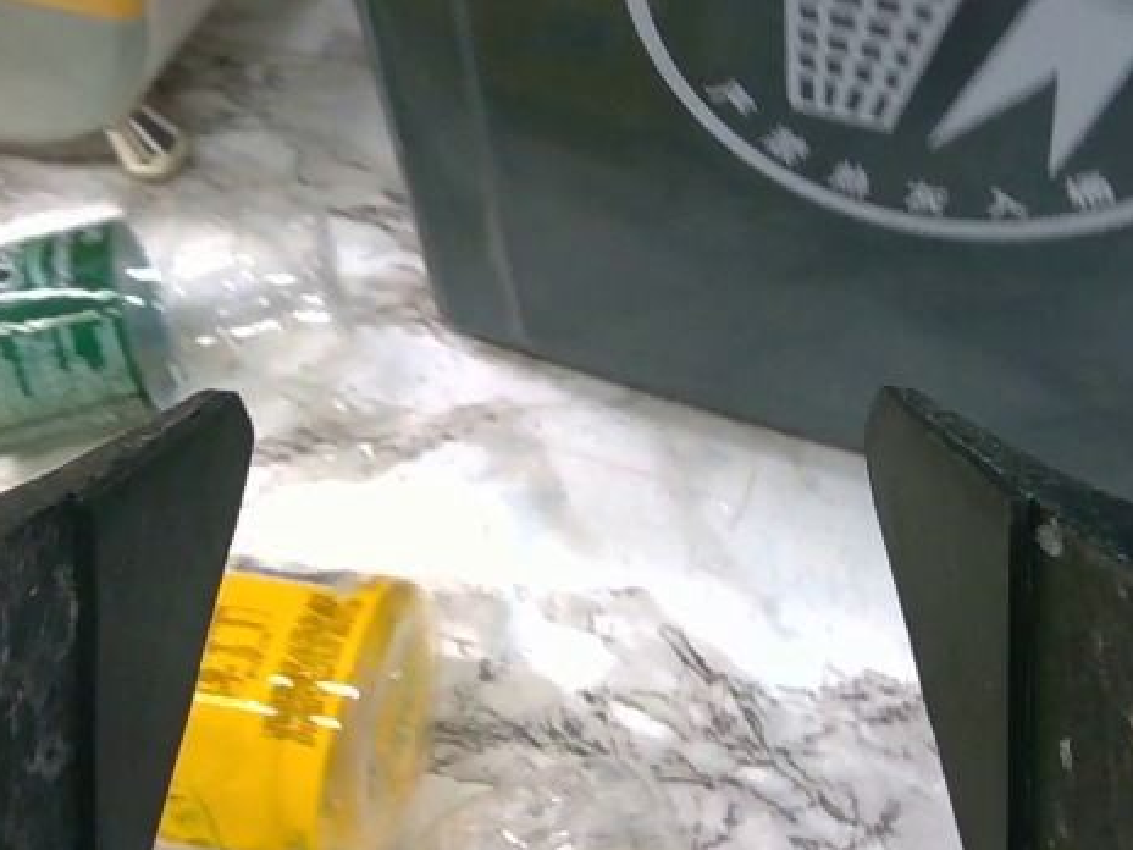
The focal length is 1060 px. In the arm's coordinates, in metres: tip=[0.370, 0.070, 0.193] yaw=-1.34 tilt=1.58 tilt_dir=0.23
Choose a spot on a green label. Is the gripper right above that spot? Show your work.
Green label: at (25, 326)
Spot straight below the gripper: (553, 775)
Gap right in the picture ≈ -0.152 m
Gap up in the picture ≈ 0.101 m
Picture right, in the arm's axes = (cos(yaw), sin(yaw)) = (cos(-1.34), sin(-1.34)) = (0.229, -0.973)
Picture up, in the arm's axes = (-sin(yaw), cos(yaw)) = (0.973, 0.229)
Move = gap right × picture right + gap up × picture up = -0.152 × (0.229, -0.973) + 0.101 × (0.973, 0.229) = (0.063, 0.171) m
Goal = tip + move = (0.370, 0.070) + (0.063, 0.171) = (0.433, 0.241) m
Length of the move = √(0.063² + 0.171²) = 0.182 m
Lined up (within 0.02 m)? 0.182 ≥ 0.02, so no
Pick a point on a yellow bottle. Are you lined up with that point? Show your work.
Yellow bottle: at (306, 736)
Spot straight below the gripper: (553, 775)
Gap right in the picture ≈ -0.051 m
Gap up in the picture ≈ -0.013 m (measured in the arm's xy plane; from this camera angle, the point appears above the landing spot)
Picture right, in the arm's axes = (cos(yaw), sin(yaw)) = (cos(-1.34), sin(-1.34)) = (0.229, -0.973)
Picture up, in the arm's axes = (-sin(yaw), cos(yaw)) = (0.973, 0.229)
Move = gap right × picture right + gap up × picture up = -0.051 × (0.229, -0.973) + (-0.013) × (0.973, 0.229) = (-0.024, 0.047) m
Goal = tip + move = (0.370, 0.070) + (-0.024, 0.047) = (0.346, 0.117) m
Length of the move = √((-0.024)² + 0.047²) = 0.053 m
Lined up (within 0.02 m)? 0.053 ≥ 0.02, so no
